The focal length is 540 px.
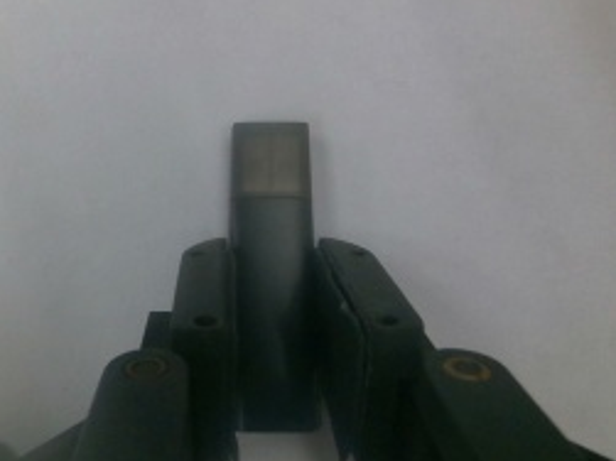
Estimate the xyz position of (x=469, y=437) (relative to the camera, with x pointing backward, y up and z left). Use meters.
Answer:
(-0.059, -0.022, -0.017)

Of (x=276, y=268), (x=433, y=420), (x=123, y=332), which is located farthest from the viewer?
(x=123, y=332)

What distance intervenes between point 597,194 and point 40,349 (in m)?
0.123

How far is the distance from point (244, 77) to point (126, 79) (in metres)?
0.027

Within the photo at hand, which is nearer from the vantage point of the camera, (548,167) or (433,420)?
(433,420)

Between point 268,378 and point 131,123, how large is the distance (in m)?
0.066

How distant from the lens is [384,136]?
121mm

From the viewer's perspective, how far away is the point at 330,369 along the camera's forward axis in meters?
0.084

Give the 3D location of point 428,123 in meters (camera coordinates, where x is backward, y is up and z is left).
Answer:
(-0.122, 0.023, -0.025)

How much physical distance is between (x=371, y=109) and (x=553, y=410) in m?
0.073

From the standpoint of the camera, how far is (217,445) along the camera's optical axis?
7.3cm

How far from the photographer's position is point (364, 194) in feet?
0.389

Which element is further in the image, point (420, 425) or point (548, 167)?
point (548, 167)

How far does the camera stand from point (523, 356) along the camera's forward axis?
0.380ft

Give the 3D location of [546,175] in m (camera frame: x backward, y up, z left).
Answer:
(-0.122, 0.012, -0.049)

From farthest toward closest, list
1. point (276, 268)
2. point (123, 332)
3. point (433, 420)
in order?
point (123, 332) > point (276, 268) > point (433, 420)

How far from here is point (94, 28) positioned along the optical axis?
11.9 centimetres

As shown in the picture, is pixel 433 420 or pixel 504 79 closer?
pixel 433 420

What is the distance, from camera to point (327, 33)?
4.86 inches

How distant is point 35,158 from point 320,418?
0.272 ft

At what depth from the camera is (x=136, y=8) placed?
121 millimetres

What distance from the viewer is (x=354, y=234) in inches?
4.61
